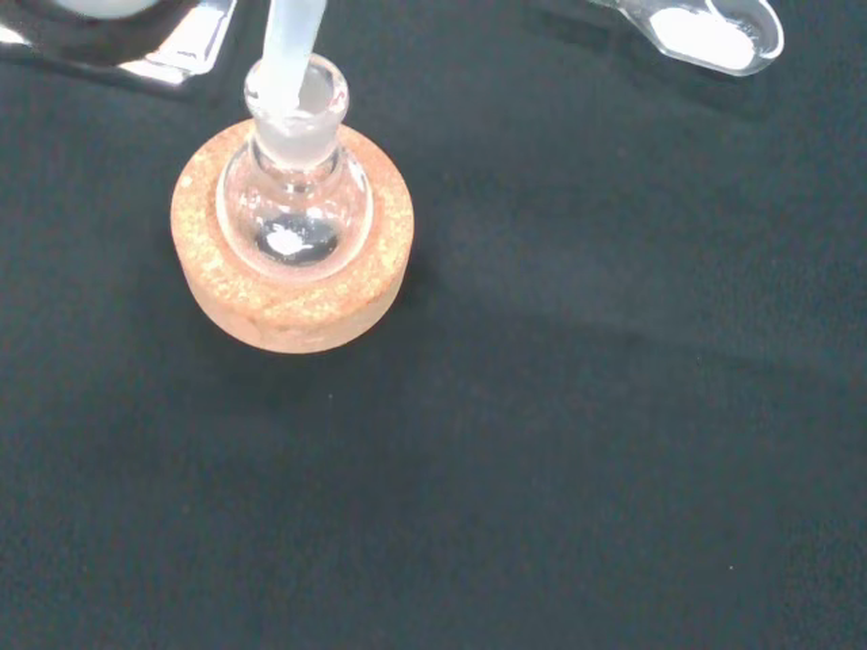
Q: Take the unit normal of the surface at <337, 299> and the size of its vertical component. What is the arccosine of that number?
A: 2 degrees.
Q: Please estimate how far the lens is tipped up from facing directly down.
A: 23 degrees.
